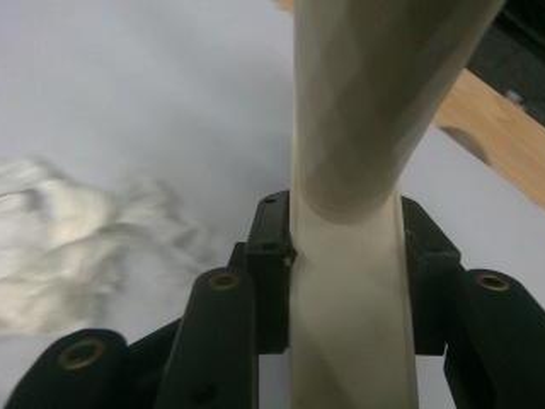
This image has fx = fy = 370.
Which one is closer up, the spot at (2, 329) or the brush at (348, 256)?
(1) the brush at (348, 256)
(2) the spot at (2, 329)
1
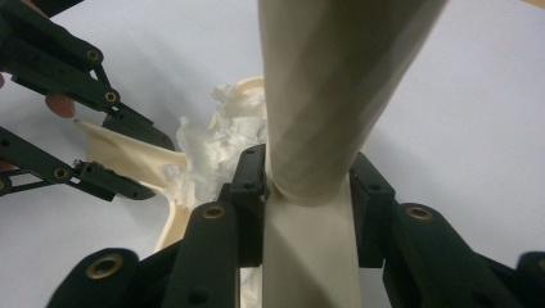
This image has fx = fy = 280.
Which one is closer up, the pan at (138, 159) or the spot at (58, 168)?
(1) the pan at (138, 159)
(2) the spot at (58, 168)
2
